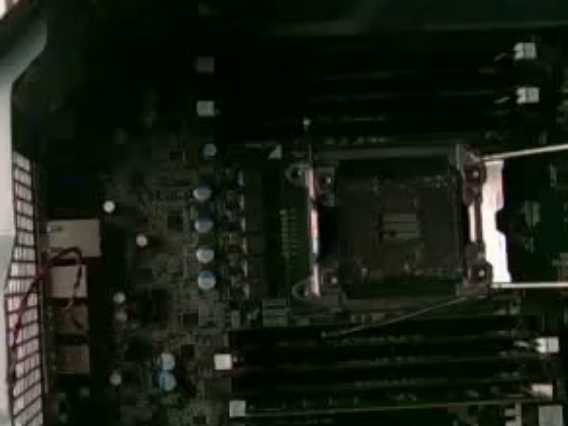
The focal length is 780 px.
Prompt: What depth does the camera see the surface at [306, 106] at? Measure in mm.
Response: 368 mm

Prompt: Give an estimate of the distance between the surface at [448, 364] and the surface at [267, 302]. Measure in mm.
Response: 89 mm

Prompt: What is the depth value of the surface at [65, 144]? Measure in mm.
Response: 356 mm

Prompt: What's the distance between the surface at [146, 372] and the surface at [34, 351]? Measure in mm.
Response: 65 mm

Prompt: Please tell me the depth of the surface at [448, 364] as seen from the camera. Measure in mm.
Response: 366 mm

